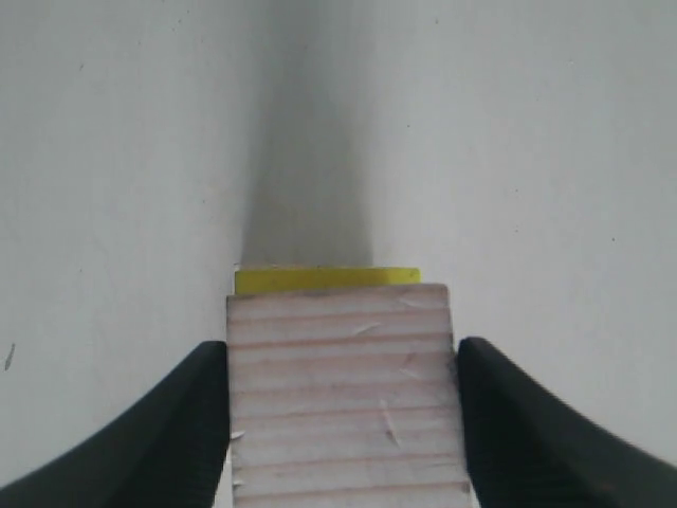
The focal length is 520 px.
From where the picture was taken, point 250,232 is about 306 mm away.
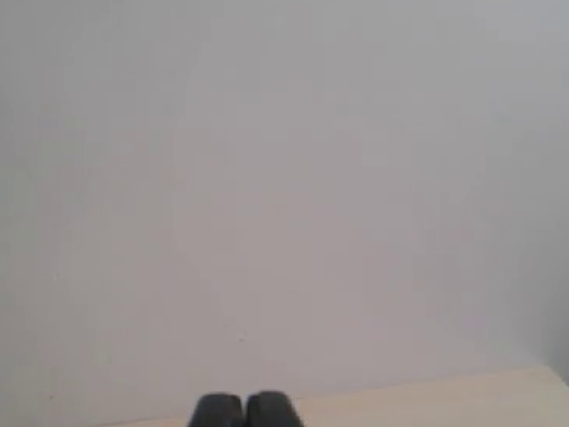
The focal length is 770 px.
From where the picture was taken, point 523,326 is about 870 mm away.
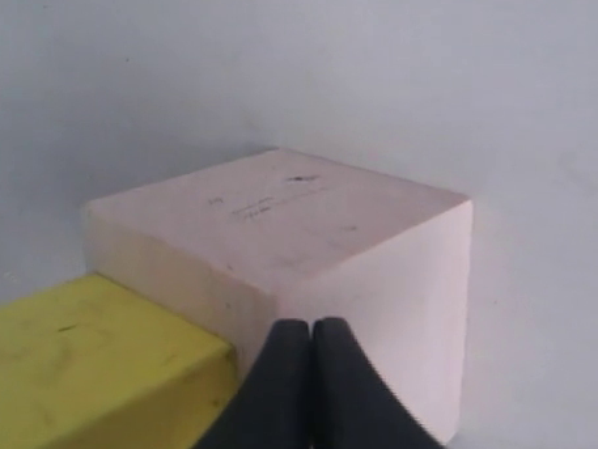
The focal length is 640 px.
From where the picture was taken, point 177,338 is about 149 mm away.
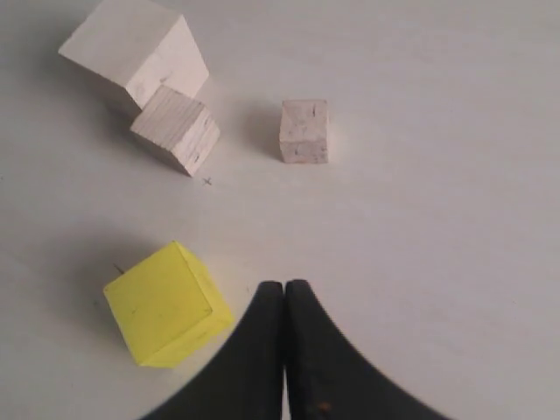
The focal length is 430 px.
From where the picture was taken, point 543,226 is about 334 mm away.
